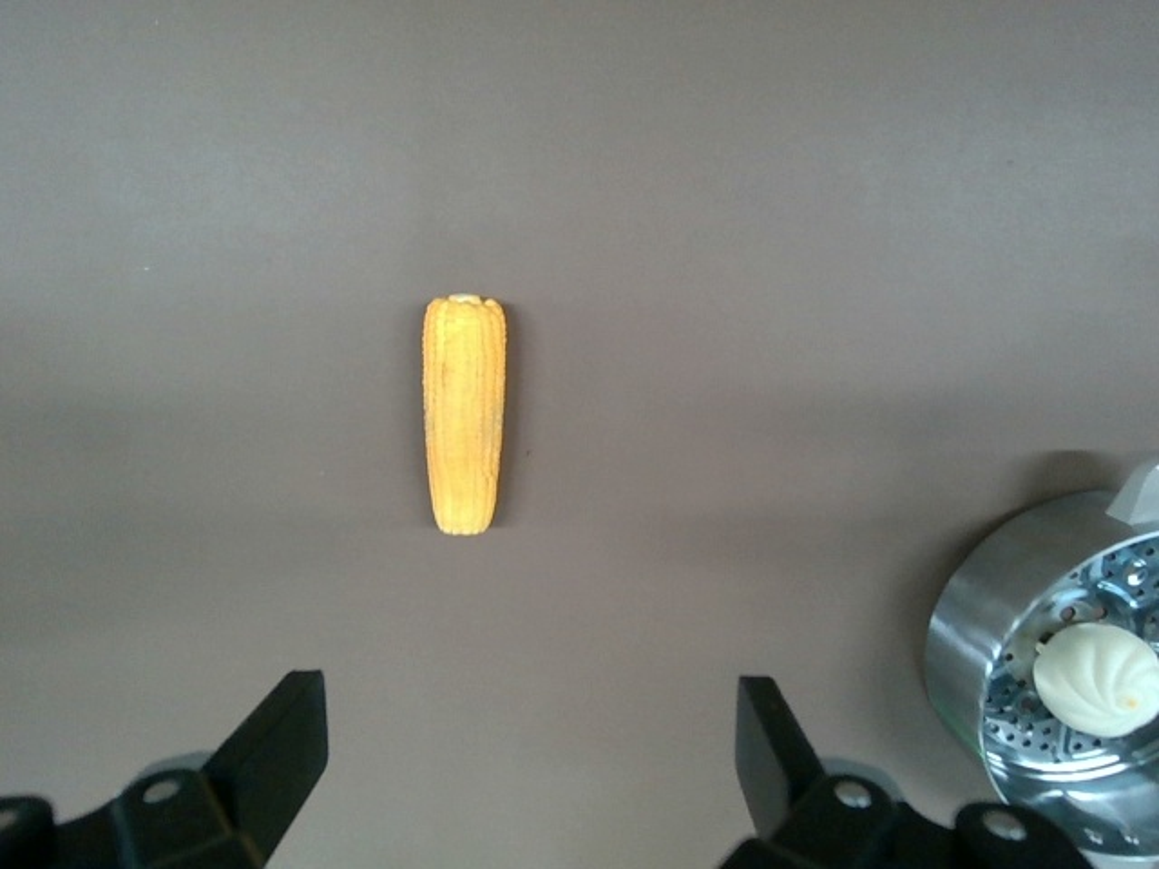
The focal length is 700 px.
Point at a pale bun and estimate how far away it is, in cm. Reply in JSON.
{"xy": [1096, 676], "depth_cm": 47.4}
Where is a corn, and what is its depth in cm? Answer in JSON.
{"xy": [466, 413], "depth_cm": 43.4}
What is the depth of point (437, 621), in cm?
51.5
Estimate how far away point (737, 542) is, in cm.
50.1
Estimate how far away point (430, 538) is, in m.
0.50
